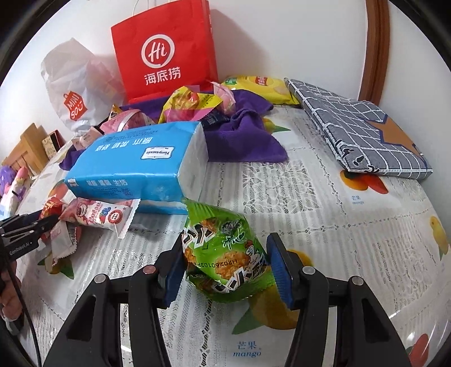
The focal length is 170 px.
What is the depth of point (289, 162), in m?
0.199
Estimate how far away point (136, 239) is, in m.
0.141
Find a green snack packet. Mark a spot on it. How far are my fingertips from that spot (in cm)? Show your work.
Where the fingertips would meet: at (230, 240), depth ≈ 12.9 cm
Green snack packet: at (229, 268), depth ≈ 8.7 cm
Forward = object depth − fingertip depth = 8.7 − 12.9 = -4.2 cm
Right of the fingertips ≈ -0.1 cm
Down from the fingertips ≈ 0.4 cm
Total distance = √(forward² + right² + down²) = √((-4.2)² + (-0.1)² + 0.4²) = 4.2 cm
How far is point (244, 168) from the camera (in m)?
0.197
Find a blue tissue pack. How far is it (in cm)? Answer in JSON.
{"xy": [157, 165], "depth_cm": 12.1}
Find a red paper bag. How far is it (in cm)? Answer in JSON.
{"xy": [155, 70], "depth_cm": 29.3}
